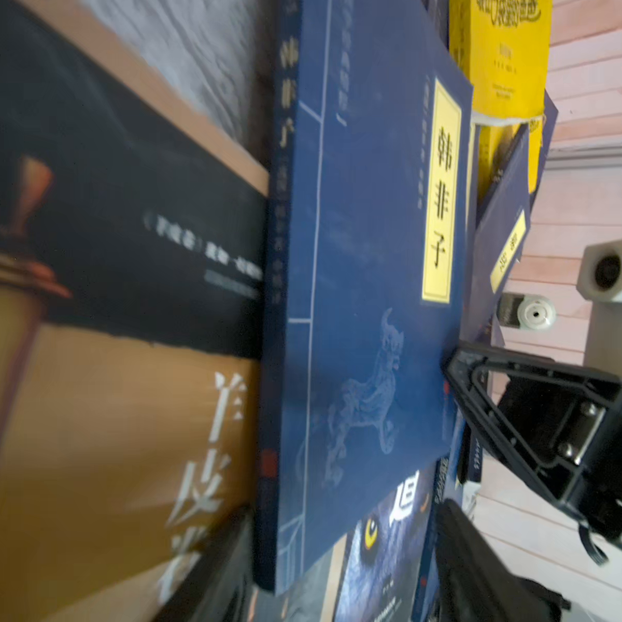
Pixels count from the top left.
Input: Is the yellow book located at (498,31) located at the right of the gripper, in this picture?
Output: Yes.
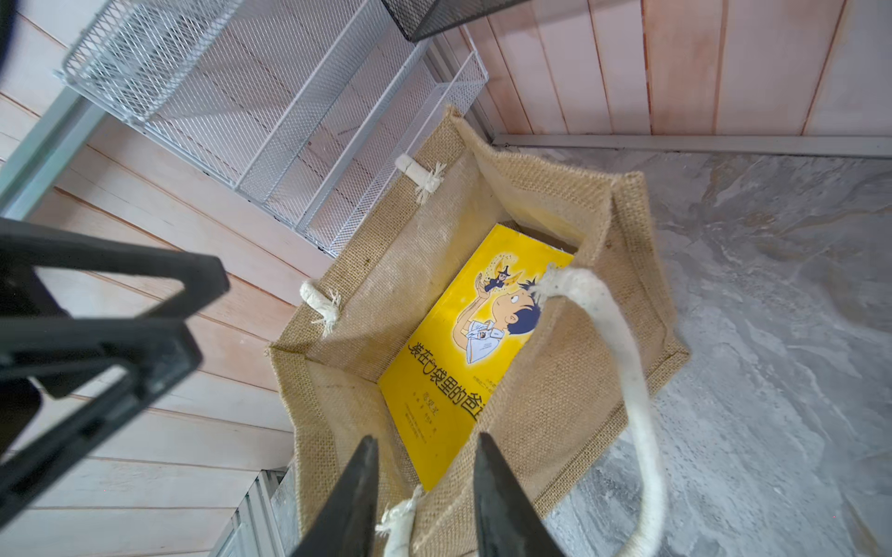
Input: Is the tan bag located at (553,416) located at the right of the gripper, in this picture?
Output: Yes.
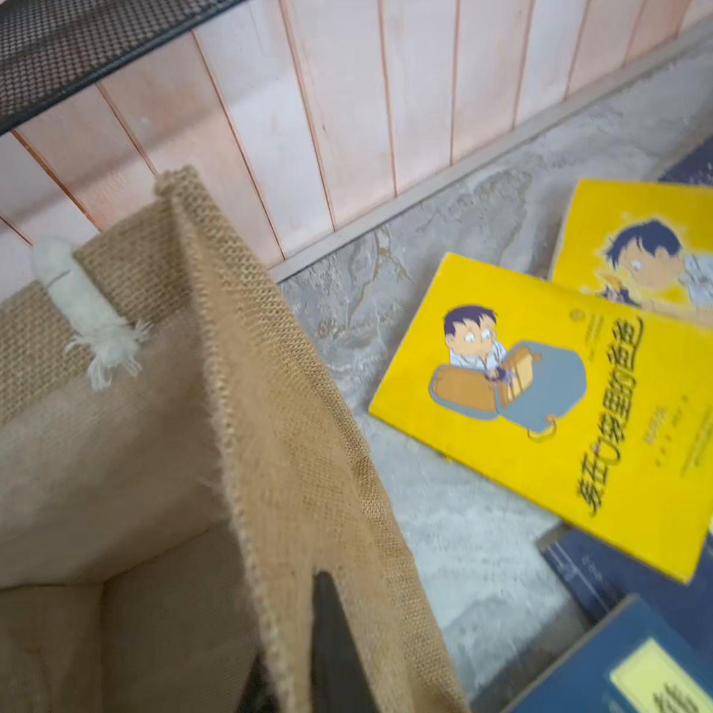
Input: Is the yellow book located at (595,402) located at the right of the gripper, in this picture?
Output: Yes.
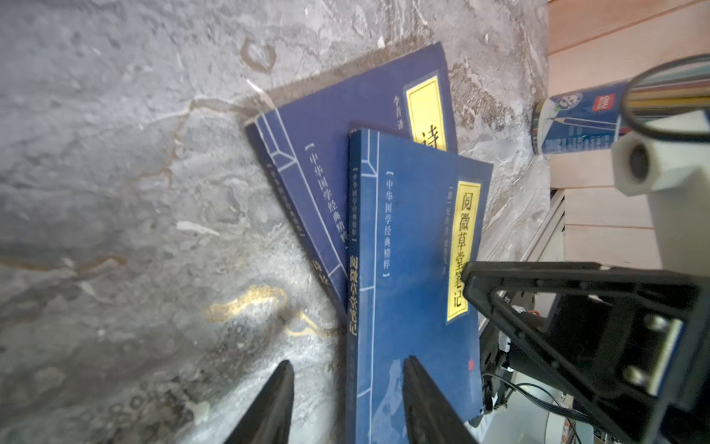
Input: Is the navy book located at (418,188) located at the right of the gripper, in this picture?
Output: Yes.
